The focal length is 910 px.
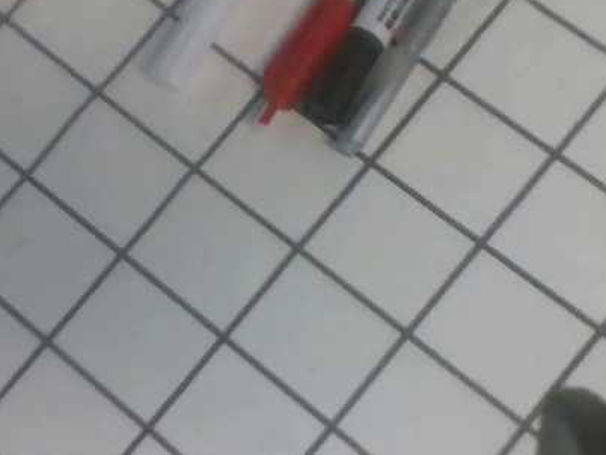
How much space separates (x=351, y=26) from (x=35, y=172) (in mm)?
129

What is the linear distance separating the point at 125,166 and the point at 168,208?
0.024 metres

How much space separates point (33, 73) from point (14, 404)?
0.128 m

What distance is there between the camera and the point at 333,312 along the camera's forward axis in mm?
319

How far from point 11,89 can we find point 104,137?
0.043m

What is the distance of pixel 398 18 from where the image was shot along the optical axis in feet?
1.101

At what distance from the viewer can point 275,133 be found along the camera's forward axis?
33.9 cm

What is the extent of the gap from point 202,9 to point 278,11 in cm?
2.9

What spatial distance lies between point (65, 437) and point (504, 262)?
165 millimetres

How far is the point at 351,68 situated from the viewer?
0.330 m

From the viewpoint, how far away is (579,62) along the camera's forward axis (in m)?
0.337

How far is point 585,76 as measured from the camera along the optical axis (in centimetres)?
33.5

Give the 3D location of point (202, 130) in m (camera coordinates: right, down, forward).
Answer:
(-0.038, -0.036, 0.342)

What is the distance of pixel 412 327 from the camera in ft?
1.036

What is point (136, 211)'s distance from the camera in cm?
33.5

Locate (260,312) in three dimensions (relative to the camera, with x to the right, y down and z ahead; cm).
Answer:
(-1.5, 3.0, 32.1)

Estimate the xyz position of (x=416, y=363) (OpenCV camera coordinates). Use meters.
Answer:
(0.039, 0.047, 0.312)

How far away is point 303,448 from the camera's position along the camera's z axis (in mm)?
308
